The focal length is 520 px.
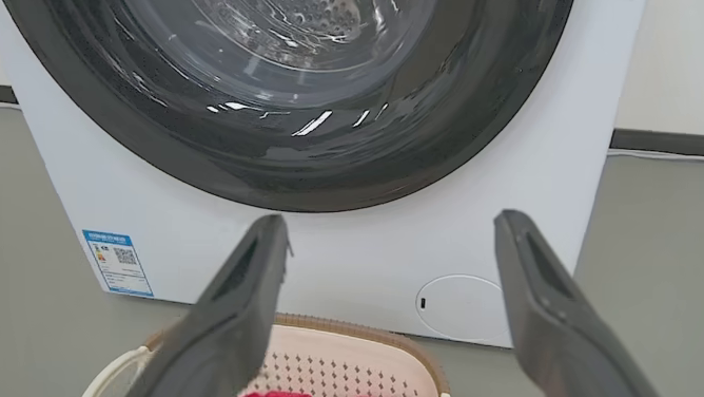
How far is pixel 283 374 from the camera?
585mm

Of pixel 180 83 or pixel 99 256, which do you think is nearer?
pixel 180 83

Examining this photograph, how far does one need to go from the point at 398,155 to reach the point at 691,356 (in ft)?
1.611

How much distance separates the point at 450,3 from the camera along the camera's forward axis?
423 mm

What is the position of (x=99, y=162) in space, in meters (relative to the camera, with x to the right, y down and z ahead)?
(-0.291, -0.042, 0.614)

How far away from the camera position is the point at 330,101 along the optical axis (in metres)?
0.511

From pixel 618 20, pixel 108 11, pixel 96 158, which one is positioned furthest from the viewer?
pixel 96 158

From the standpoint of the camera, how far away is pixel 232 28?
51.4 cm

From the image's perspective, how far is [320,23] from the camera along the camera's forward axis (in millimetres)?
496

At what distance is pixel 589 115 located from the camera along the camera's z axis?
1.515 ft

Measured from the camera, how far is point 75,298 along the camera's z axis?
81.7 cm

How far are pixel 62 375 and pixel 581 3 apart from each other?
0.745m

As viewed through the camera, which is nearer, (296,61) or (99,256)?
(296,61)

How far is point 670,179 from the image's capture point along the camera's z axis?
0.991 meters

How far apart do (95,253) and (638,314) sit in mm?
754

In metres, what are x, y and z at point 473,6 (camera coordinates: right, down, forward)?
(0.099, -0.157, 0.414)

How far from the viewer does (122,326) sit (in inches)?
30.08

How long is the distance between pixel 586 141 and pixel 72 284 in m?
0.782

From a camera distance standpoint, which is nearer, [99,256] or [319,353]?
[319,353]

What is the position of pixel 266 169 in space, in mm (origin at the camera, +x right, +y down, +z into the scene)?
(-86, -31, 535)

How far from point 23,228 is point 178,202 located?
0.530 meters

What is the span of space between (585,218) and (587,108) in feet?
0.429

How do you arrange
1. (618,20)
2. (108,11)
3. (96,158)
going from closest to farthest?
(618,20)
(108,11)
(96,158)
